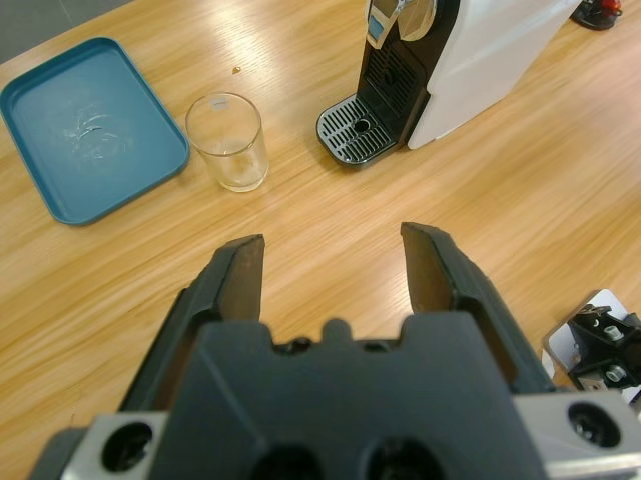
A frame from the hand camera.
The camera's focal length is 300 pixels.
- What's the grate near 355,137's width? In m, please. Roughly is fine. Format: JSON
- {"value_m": 0.07}
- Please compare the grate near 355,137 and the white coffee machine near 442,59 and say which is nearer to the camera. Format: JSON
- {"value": "white coffee machine"}
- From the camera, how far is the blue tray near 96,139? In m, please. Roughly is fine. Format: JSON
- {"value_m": 0.36}
